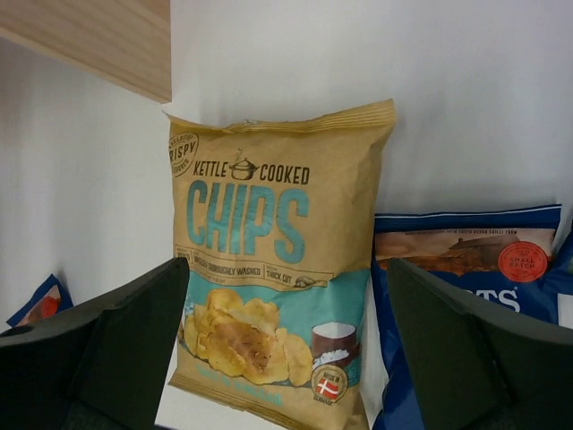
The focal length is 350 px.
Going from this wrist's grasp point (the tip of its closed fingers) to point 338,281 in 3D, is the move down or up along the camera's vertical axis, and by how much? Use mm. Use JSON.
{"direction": "down", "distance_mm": 28}

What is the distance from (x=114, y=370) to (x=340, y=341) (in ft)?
0.655

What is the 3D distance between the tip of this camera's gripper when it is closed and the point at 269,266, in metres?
0.119

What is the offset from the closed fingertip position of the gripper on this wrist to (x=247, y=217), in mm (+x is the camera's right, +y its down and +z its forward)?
(-30, -21, 111)

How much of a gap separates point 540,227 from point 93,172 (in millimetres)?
491

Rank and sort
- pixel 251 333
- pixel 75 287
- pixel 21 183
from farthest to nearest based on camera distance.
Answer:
pixel 21 183 → pixel 75 287 → pixel 251 333

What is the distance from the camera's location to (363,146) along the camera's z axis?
0.233 m

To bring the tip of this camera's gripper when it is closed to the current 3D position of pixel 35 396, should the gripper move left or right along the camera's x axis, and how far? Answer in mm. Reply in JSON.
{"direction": "left", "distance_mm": 43}

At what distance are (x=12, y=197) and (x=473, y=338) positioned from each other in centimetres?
66.0

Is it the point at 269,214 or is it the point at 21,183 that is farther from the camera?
the point at 21,183

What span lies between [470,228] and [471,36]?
0.153 meters

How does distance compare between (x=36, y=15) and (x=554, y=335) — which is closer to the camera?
(x=554, y=335)

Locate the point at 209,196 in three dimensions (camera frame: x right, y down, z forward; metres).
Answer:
(-0.064, -0.018, 0.279)

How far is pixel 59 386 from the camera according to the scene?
67 millimetres

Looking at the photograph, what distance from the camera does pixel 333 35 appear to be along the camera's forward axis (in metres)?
0.323

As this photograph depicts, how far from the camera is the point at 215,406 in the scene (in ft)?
1.214

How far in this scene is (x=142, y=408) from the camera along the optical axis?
0.103 m

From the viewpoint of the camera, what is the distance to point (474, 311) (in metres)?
0.086

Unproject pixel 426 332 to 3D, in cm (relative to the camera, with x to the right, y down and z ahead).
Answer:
(4.2, 3.5, 10.6)

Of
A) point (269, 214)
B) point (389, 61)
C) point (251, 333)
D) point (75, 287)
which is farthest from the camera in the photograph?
point (75, 287)

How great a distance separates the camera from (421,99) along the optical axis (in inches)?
11.40

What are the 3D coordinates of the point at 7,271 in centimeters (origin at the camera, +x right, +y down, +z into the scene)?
(-44.1, 8.3, 54.0)

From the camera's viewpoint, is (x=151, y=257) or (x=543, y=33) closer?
(x=543, y=33)

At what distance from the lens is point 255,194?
259 mm

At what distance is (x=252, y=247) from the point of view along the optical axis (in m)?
0.263

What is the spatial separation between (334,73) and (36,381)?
1.047 ft

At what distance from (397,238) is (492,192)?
7.9 centimetres
